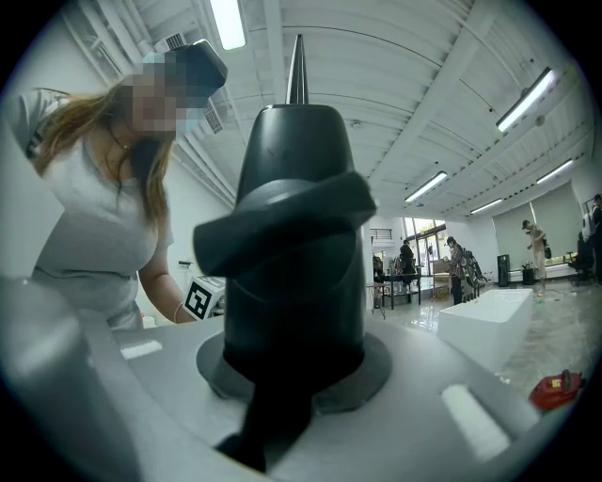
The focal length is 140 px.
Depth estimate for the point at 230,122, please. No need to be exact. Spell it out.
=> One hundred thirty-seven centimetres.
Could you figure out which of the point at 221,136 and the point at 190,288 is farther away?
=> The point at 221,136.
Estimate depth: the point at 392,313. No need to be exact. Spell it out.
=> Two hundred fifty-eight centimetres.
camera to the point at 191,158 distance pls
No need to be exact. Spell it out.
=> One hundred fifty-two centimetres.
Report the point-to-point distance between the point at 190,288 and the point at 230,122. No need to be exact. Spell it out.
=> One hundred ninety-nine centimetres.
depth of the point at 182,133
No need to be exact. Spell it out.
=> One hundred twenty-five centimetres.
is the point at 378,135 closer than 70 centimetres to the camera
Answer yes or no.
=> No.
